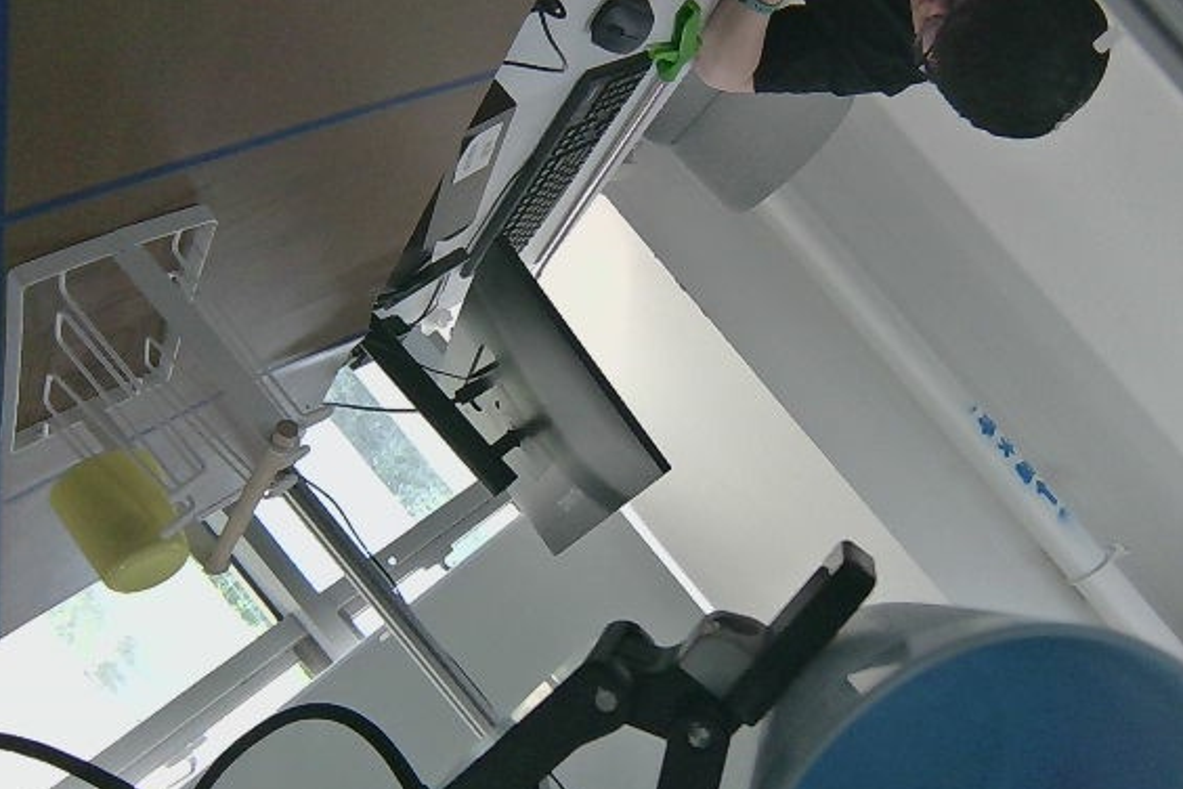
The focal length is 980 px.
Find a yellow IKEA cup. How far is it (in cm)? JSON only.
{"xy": [112, 504], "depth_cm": 66.1}
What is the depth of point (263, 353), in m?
0.960
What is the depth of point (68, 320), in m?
0.620
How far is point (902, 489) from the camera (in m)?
2.479
